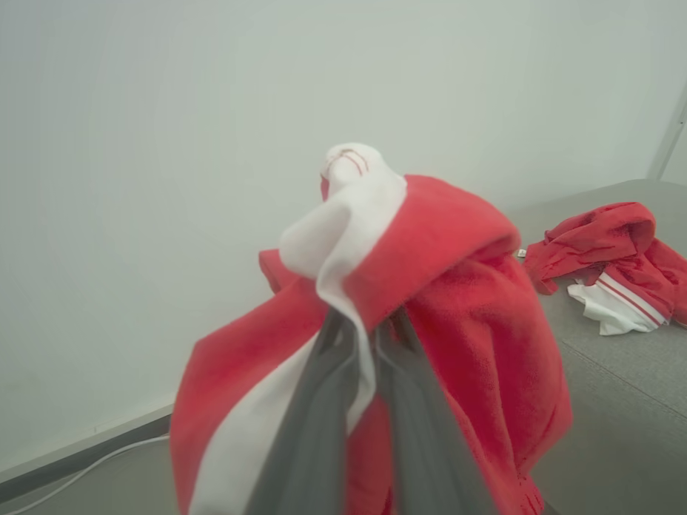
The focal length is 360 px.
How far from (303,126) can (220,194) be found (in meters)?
0.155

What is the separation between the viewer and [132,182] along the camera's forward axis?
17.70 inches

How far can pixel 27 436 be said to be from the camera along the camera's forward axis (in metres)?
0.538

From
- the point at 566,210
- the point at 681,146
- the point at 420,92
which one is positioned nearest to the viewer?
the point at 420,92

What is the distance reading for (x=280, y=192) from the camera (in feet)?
1.859

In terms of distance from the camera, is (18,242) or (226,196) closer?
(18,242)

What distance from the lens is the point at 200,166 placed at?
1.584 ft

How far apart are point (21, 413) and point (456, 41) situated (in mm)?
872

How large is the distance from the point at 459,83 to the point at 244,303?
1.821 ft

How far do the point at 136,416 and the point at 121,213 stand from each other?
1.208 ft

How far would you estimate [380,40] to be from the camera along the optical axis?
1.719 ft

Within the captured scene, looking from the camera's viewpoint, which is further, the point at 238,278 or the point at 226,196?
the point at 238,278

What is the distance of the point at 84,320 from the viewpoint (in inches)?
19.75

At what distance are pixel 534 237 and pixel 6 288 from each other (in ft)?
2.447

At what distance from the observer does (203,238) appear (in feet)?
1.763

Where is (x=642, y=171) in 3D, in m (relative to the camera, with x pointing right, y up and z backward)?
(1.282, 0.369, -1.422)

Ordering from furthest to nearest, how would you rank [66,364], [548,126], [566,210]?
[548,126] > [566,210] > [66,364]

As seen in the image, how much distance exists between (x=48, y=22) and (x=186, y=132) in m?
0.159

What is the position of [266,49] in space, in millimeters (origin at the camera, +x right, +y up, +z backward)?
(-97, 262, -453)

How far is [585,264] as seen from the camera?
1.471ft

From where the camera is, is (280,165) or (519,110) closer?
(280,165)

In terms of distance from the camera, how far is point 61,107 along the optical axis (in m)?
0.377

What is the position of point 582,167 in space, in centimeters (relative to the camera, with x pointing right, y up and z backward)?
(78.2, 29.4, -111.0)
